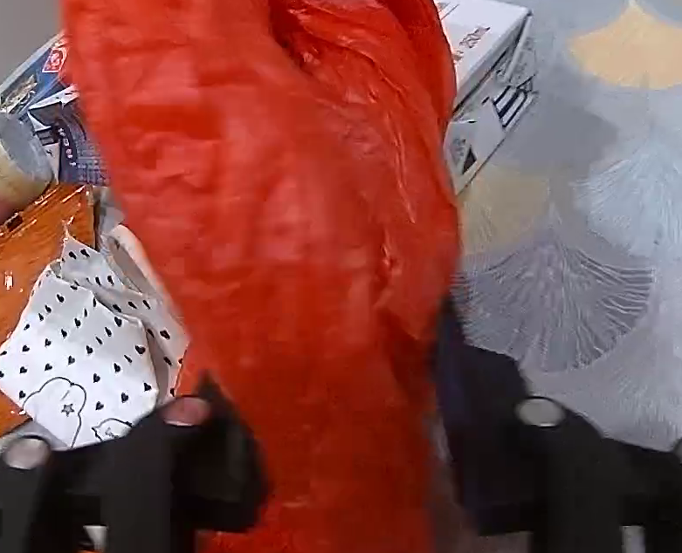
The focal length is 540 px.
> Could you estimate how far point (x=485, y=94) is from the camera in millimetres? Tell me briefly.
The depth is 143 mm.
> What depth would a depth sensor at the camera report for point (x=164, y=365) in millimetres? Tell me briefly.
Roughly 158 mm from the viewpoint.
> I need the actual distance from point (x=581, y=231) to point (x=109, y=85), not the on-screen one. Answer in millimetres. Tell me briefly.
Roughly 120 mm.
